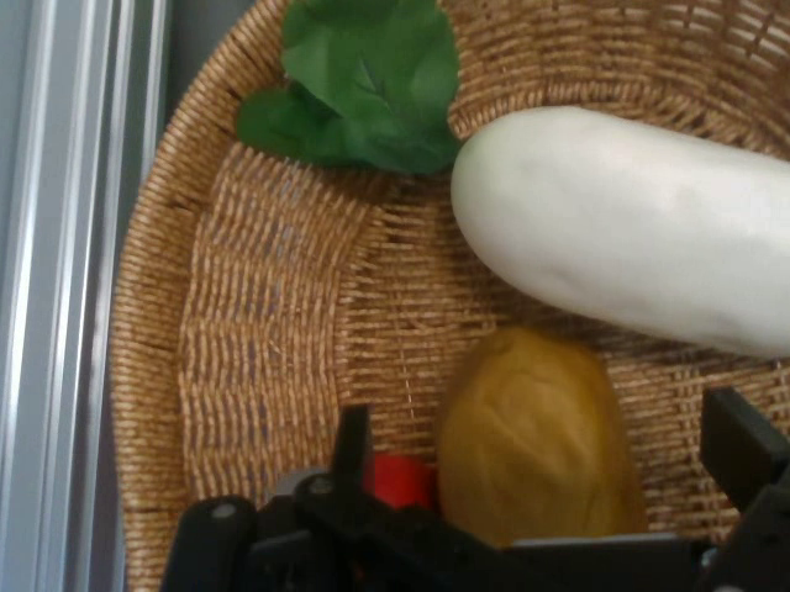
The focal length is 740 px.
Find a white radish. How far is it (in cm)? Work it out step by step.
Pixel: (617, 236)
Edge pixels: (606, 321), (655, 128)
Apparent size = sqrt((655 - 606)^2 + (321 - 128)^2) = 199 px
Real size ≈ 5.6 cm
Depth = focal length * real size / apparent size = 740 * 5.6 / 199 = 20.8 cm
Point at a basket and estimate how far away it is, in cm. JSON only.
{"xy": [259, 320], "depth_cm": 27.3}
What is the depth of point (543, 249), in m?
0.213
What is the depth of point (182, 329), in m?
0.255
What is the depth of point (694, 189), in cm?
19.7
